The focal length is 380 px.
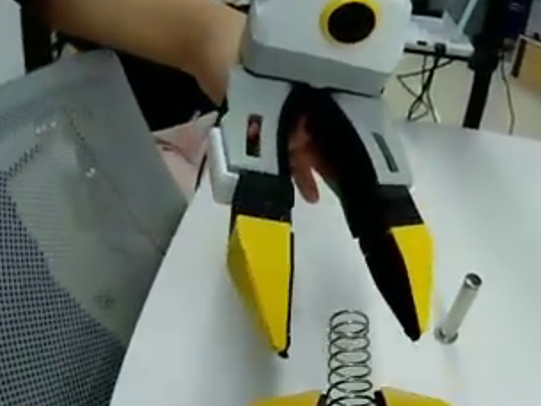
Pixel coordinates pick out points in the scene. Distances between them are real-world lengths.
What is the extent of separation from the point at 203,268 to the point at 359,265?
4.95 inches

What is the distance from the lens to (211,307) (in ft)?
0.853

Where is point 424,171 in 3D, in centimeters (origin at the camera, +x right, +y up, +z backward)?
(18.9, 4.2, -43.8)

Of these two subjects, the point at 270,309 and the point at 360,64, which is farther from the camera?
the point at 360,64

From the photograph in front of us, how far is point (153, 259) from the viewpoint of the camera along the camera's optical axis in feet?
1.019

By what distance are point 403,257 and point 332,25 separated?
4.13 inches

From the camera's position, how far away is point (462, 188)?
0.404 m

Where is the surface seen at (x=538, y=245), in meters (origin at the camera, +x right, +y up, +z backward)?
(0.271, -0.040, -0.312)

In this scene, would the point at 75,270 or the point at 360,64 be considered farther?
the point at 75,270

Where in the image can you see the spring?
(348, 378)

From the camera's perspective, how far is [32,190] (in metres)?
0.217

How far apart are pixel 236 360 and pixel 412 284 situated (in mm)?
138

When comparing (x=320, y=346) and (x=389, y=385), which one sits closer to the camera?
(x=389, y=385)

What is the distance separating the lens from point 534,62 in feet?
12.860

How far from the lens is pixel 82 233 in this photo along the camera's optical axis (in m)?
0.248

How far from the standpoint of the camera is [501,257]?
0.977 ft

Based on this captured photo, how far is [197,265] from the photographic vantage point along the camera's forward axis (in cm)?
29.7

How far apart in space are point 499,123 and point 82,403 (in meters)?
3.533
